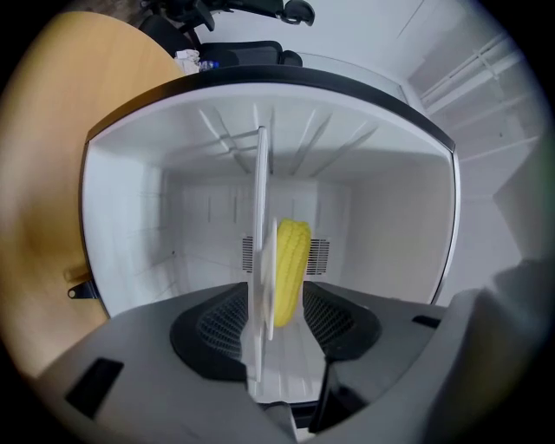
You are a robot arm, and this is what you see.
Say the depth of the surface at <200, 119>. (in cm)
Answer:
About 8 cm.
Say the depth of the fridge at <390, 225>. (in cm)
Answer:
About 15 cm.
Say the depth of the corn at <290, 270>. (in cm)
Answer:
About 13 cm.
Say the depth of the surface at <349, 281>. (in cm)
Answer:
About 25 cm.
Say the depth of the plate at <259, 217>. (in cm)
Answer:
About 11 cm.
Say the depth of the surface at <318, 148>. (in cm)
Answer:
About 12 cm.
